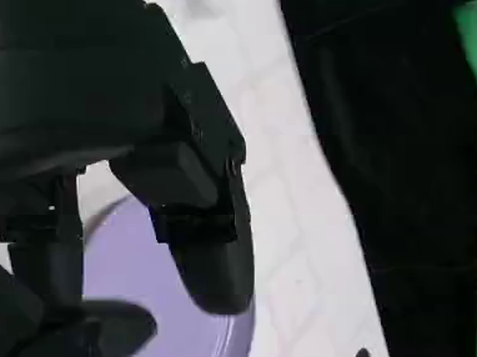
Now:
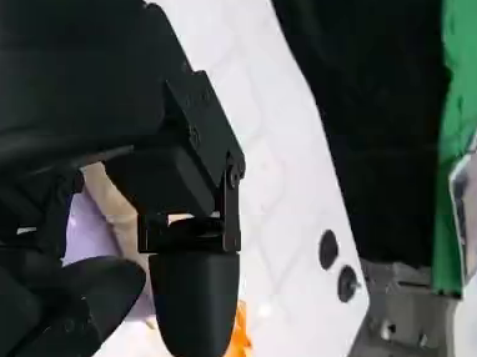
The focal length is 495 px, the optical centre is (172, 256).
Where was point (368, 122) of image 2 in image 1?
[405, 237]
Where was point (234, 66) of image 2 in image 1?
[272, 182]
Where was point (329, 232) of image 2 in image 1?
[363, 351]
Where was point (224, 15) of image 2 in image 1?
[265, 134]
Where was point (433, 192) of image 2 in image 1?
[474, 313]
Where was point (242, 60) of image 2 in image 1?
[281, 176]
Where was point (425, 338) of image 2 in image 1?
out of view
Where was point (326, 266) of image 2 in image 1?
out of view
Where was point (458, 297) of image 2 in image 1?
out of view
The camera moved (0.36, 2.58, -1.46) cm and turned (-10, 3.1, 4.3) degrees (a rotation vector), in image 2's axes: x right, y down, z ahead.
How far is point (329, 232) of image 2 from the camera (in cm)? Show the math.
Same point in image 1: (363, 351)
Lens distortion: small
With the camera's turn undone = (363, 351) rotated by (10, -3.1, -4.3) degrees = (333, 250)
Shift in y = 250 - 232 = 18 px
Pixels from centre = 250 - 256 = -6 px
Depth = (focal length * move down - pixels from centre * move ahead) / shift = (495 * 2.58 - (-6) * (-1.46)) / 18 = (1277.1 - 8.76) / 18 = 1268.34 / 18 = 70.5 cm
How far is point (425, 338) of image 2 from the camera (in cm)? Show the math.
Same point in image 1: out of view, so can't triangulate
Depth ~ 281.1 cm
